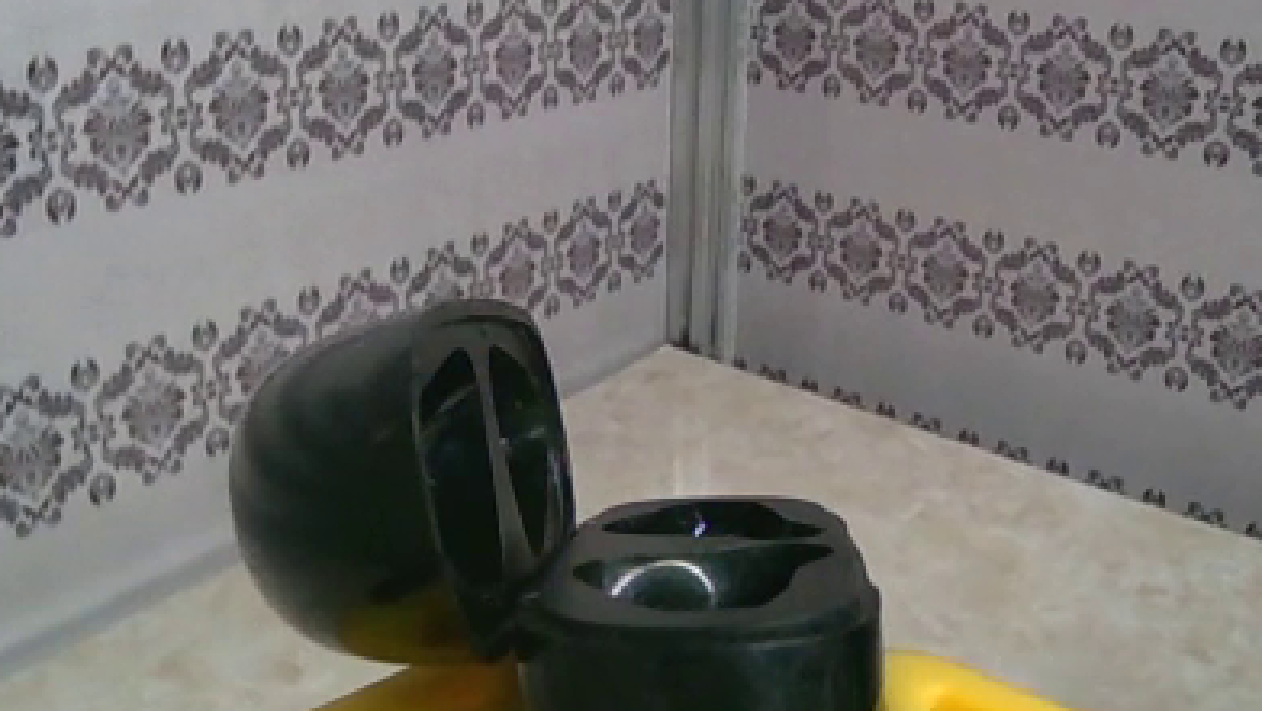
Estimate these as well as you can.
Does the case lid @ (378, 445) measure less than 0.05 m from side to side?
yes

